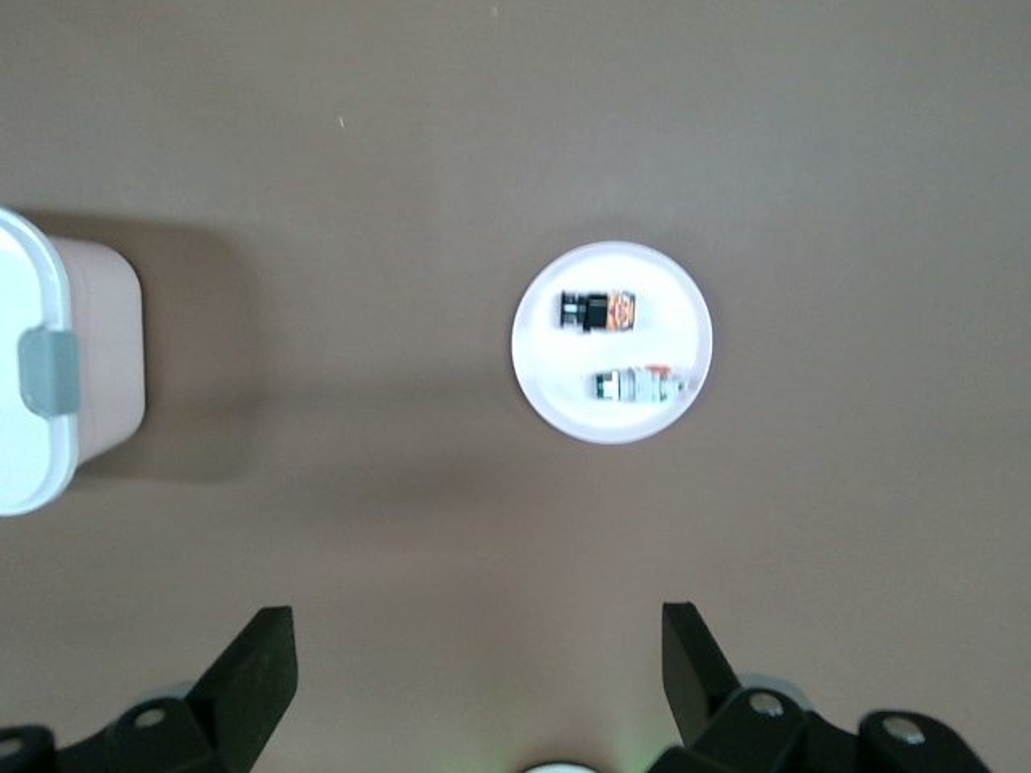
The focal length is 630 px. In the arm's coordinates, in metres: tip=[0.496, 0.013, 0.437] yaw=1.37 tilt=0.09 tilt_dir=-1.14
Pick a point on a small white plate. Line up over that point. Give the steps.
Small white plate: pixel (548, 379)
Where the gripper would land: (534, 375)
Error right in the image: about 0.013 m
Error up in the image: about -0.004 m
Image right, in the arm's axes = (cos(yaw), sin(yaw)) = (cos(1.37), sin(1.37)) = (0.199, 0.980)
Image up, in the arm's axes = (-sin(yaw), cos(yaw)) = (-0.980, 0.199)
Move = error right * image right + error up * image up = 0.013 * (0.199, 0.980) + (-0.004) * (-0.980, 0.199) = (0.007, 0.012) m
New position = tip + move = (0.496, 0.013) + (0.007, 0.012) = (0.503, 0.025) m
Length of the move = sqrt(0.007^2 + 0.012^2) = 0.014 m
Lined up to begin with (within 0.02 m)? 0.014 < 0.02, so yes
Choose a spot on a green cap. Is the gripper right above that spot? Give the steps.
Green cap: pixel (637, 387)
Where the gripper would land: (534, 375)
Error right in the image: about 0.092 m
Error up in the image: about -0.008 m
Image right, in the arm's axes = (cos(yaw), sin(yaw)) = (cos(1.37), sin(1.37)) = (0.199, 0.980)
Image up, in the arm's axes = (-sin(yaw), cos(yaw)) = (-0.980, 0.199)
Move = error right * image right + error up * image up = 0.092 * (0.199, 0.980) + (-0.008) * (-0.980, 0.199) = (0.026, 0.089) m
New position = tip + move = (0.496, 0.013) + (0.026, 0.089) = (0.522, 0.102) m
Length of the move = sqrt(0.026^2 + 0.089^2) = 0.093 m
Lined up (within 0.02 m)? 0.093 >= 0.02, so no
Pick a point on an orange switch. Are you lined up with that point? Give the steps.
Orange switch: pixel (601, 310)
Where the gripper would land: (534, 375)
Error right in the image: about 0.063 m
Error up in the image: about 0.061 m
Image right, in the arm's axes = (cos(yaw), sin(yaw)) = (cos(1.37), sin(1.37)) = (0.199, 0.980)
Image up, in the arm's axes = (-sin(yaw), cos(yaw)) = (-0.980, 0.199)
Move = error right * image right + error up * image up = 0.063 * (0.199, 0.980) + 0.061 * (-0.980, 0.199) = (-0.047, 0.074) m
New position = tip + move = (0.496, 0.013) + (-0.047, 0.074) = (0.449, 0.087) m
Length of the move = sqrt((-0.047)^2 + 0.074^2) = 0.088 m
Lined up (within 0.02 m)? 0.088 >= 0.02, so no
